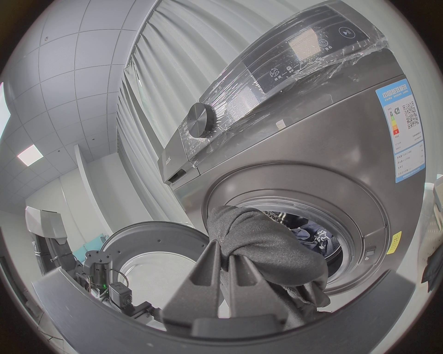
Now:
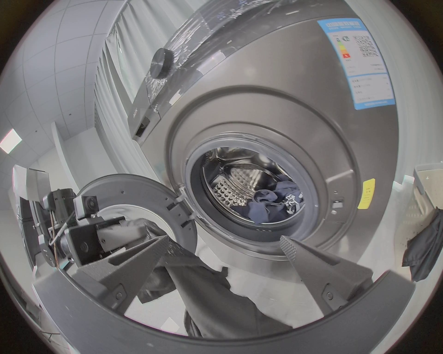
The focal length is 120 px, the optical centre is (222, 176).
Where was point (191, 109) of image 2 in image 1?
[236, 172]
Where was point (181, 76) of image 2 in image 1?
[226, 140]
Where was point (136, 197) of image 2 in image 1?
[173, 245]
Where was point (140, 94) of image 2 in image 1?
[173, 143]
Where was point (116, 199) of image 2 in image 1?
[152, 247]
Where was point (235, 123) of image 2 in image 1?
[283, 190]
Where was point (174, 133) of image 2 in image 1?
[214, 189]
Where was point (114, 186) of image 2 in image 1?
[151, 235]
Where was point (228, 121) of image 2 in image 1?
[276, 188]
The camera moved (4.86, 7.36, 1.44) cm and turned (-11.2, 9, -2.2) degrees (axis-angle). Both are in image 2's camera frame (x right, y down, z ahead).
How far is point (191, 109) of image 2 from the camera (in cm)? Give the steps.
Match in image 1: (236, 172)
Lens distortion: too large to triangulate
Depth ≈ 19.6 cm
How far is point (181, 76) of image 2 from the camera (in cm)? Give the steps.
Match in image 1: (226, 140)
Lens distortion: too large to triangulate
Depth ≈ 15.9 cm
